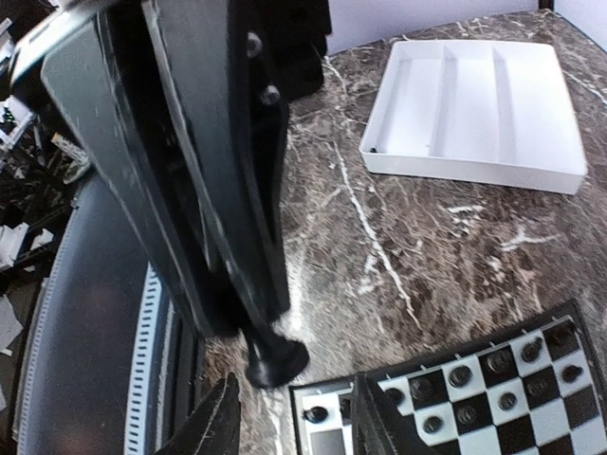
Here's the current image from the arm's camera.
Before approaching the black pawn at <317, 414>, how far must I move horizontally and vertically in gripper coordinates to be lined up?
The alignment correction needed for the black pawn at <317, 414> in the tool frame is 2 centimetres right and 17 centimetres down.
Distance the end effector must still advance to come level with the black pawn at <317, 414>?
About 10 centimetres, forward only.
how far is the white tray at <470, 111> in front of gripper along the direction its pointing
That'd be 35 centimetres.
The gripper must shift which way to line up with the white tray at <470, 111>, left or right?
Looks like right.
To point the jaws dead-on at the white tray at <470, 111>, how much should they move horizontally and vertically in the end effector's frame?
The gripper should go 24 centimetres right and 7 centimetres up.
